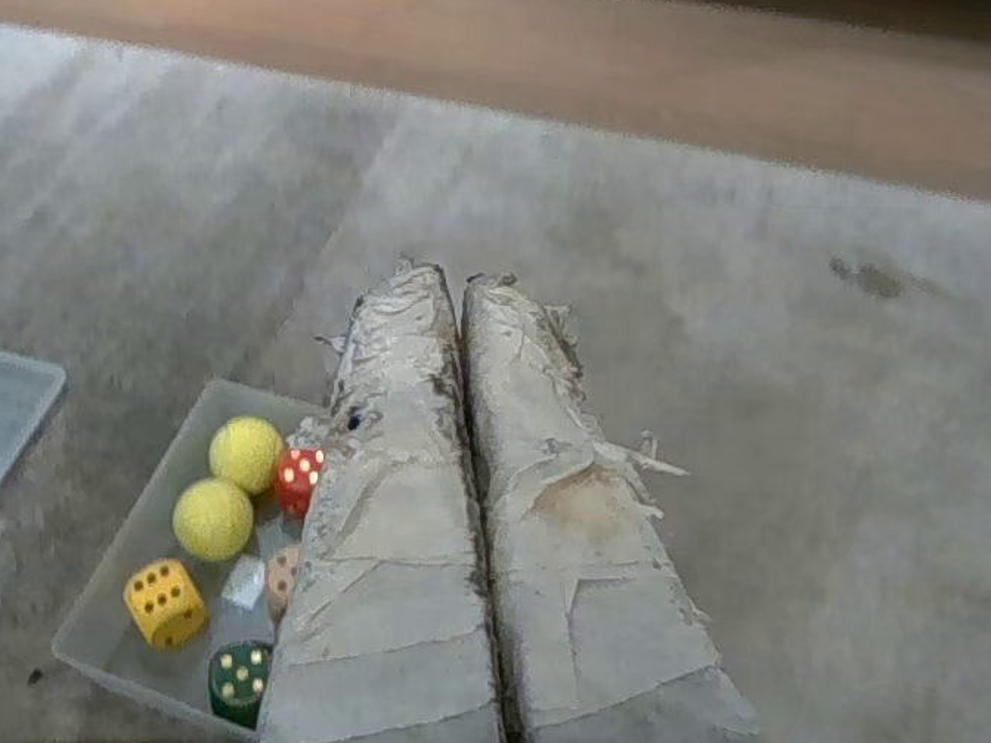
To find the green die at column 241, row 662 in a copy of this photo rotated 180 degrees, should you look on the right or left? Right
Should the operator aim the camera further left or right to frame the yellow die at column 163, row 596 in the middle? Left
Trimming the image from the bottom edge upward, which of the tennis ball or the green die at column 241, row 662 stays visible longer? The tennis ball
